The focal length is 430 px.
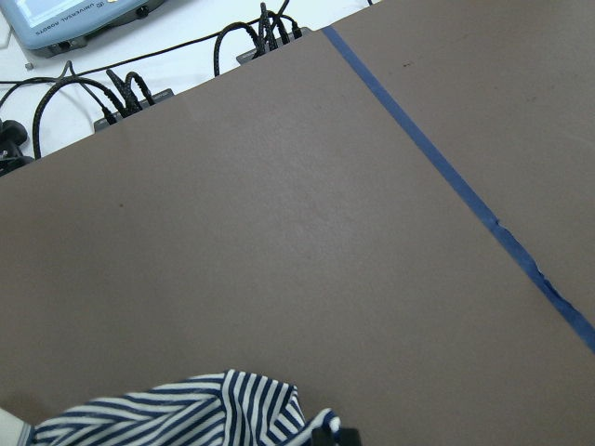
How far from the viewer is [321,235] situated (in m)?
0.287

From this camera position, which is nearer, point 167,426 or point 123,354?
point 167,426

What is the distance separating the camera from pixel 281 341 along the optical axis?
0.257m

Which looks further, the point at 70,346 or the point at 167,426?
the point at 70,346

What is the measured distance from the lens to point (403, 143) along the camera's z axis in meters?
0.316

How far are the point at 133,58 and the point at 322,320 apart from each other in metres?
0.437

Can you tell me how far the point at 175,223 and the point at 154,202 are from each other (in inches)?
1.01

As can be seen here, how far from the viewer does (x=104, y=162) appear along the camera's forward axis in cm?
33.4

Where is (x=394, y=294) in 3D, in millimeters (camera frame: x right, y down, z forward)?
(59, 45, 265)

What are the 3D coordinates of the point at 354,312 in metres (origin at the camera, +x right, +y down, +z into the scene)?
(0.034, 0.055, 0.261)

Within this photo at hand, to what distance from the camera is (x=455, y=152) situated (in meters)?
0.307

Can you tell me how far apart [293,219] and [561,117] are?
0.210 m

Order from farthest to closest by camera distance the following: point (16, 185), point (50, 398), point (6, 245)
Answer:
point (16, 185) > point (6, 245) > point (50, 398)

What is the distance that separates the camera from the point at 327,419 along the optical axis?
0.170 meters

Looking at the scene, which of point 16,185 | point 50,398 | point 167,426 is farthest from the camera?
point 16,185

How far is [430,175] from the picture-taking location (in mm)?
301

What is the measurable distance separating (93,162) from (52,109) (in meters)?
0.239

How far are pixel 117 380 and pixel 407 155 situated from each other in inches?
9.47

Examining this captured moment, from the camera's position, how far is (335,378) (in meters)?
0.245

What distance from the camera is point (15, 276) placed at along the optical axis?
29.4 cm

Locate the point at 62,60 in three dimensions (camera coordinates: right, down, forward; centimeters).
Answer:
(-30.4, -20.7, 55.2)

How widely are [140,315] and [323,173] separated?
15.6cm
